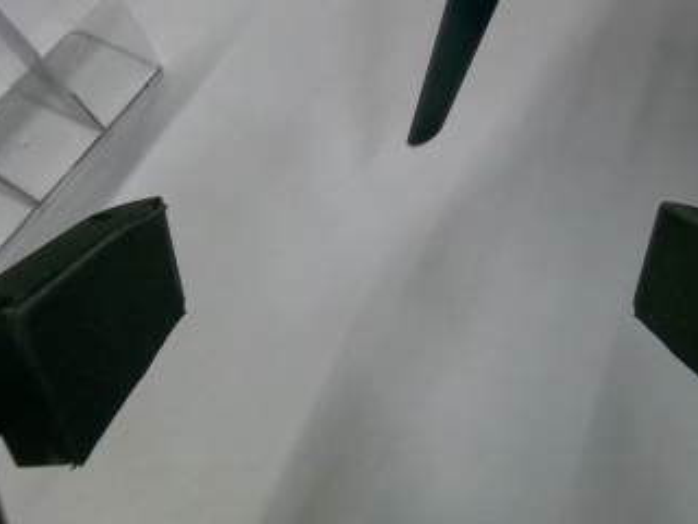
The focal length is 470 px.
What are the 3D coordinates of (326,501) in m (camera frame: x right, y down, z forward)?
(-0.007, 0.075, 0.149)

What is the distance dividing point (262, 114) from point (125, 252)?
0.15m

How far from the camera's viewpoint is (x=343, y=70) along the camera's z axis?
21.5 centimetres

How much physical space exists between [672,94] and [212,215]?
20.2cm

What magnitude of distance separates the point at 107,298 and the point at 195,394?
0.349 ft

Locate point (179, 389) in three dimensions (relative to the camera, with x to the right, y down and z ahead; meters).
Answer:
(-0.058, 0.044, 0.167)

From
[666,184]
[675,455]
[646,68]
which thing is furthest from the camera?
[646,68]

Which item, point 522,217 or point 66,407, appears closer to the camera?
point 66,407

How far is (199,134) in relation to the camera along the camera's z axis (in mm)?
208

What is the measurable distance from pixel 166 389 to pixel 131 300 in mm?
106

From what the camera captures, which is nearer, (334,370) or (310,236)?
(334,370)

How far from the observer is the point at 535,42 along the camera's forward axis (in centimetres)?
21.1

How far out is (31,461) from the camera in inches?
2.54

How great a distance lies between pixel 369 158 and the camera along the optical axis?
7.71 inches

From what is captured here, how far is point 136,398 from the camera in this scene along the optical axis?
168 mm

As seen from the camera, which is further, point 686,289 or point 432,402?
point 432,402

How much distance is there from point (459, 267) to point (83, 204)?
0.505 ft

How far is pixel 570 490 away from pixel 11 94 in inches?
10.79

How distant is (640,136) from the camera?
18.8 centimetres

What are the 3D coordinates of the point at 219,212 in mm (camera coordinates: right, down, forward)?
(-51, -20, 192)

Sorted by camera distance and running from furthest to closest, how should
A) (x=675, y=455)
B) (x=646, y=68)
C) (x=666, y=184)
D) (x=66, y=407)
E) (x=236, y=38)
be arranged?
(x=236, y=38) > (x=646, y=68) > (x=666, y=184) > (x=675, y=455) > (x=66, y=407)

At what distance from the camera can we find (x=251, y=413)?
0.16m

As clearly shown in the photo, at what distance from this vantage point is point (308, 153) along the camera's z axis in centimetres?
19.9
